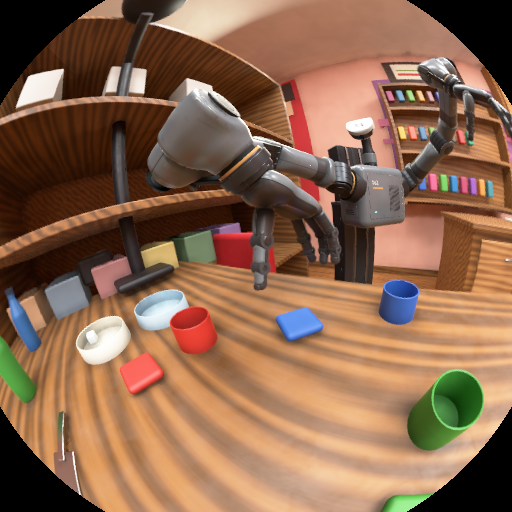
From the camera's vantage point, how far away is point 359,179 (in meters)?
0.516

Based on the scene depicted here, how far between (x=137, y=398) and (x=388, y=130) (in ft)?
8.752

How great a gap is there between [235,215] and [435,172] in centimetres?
241.5

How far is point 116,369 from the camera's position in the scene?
0.700ft

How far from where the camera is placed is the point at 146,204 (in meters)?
0.529

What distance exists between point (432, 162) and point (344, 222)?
0.499m

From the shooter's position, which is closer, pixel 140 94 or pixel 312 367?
pixel 312 367

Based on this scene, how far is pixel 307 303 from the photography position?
380 mm

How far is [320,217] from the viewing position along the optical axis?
0.225 metres

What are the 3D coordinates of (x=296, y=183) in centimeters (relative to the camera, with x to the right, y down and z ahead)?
(35.7, -64.0, 146.5)

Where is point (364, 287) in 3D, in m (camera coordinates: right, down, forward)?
(0.273, 0.079, 0.390)

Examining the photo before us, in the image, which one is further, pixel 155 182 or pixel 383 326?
pixel 383 326

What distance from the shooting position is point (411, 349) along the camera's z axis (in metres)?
0.176

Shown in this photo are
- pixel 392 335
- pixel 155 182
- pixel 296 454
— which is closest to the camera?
pixel 296 454

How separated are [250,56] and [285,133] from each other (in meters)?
1.399

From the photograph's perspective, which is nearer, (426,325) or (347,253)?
(426,325)

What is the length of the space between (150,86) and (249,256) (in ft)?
5.202

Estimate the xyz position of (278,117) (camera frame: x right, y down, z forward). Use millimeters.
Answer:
(210, -1294, 1316)

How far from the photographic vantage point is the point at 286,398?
172 millimetres

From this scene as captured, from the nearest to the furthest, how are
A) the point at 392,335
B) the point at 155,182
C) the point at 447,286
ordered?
the point at 155,182, the point at 392,335, the point at 447,286

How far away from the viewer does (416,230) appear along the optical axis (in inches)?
59.96

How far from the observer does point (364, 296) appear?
35.3 cm

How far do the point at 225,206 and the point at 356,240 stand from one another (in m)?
1.525
